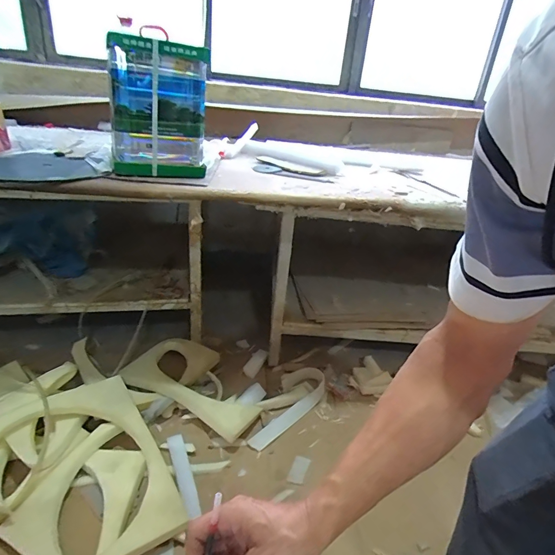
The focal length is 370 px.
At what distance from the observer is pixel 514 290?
29.4 centimetres

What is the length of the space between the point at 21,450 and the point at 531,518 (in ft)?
4.056

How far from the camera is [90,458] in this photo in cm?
111.3

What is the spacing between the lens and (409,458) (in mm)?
366

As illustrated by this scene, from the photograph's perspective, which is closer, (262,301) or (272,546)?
(272,546)

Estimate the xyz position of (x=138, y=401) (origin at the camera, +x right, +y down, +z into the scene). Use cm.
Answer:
(-48.1, 42.9, 130.0)

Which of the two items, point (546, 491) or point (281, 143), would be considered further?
point (281, 143)

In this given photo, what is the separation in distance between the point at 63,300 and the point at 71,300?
25 millimetres

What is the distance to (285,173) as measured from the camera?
4.240 feet

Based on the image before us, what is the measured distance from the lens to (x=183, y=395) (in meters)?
1.356

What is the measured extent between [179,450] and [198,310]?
0.556m

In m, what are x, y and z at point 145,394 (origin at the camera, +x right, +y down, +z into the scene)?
(-0.468, 0.415, 1.327)

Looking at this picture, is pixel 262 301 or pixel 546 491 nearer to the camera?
pixel 546 491

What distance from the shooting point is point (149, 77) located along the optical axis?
0.947m

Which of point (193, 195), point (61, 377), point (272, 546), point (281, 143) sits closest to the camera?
point (272, 546)

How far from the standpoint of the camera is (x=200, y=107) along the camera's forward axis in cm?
101.1

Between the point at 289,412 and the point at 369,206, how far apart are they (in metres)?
0.811

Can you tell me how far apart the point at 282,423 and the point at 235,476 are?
0.842ft

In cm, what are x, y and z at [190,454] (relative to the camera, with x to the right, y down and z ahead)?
(-27.8, 56.4, 119.4)

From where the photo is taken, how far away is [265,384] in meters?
1.567

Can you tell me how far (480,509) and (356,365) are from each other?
1.190 meters

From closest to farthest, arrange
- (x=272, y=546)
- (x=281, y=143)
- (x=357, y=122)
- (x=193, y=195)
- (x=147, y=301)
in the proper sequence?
(x=272, y=546)
(x=193, y=195)
(x=147, y=301)
(x=281, y=143)
(x=357, y=122)

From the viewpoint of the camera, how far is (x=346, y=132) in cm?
235.2
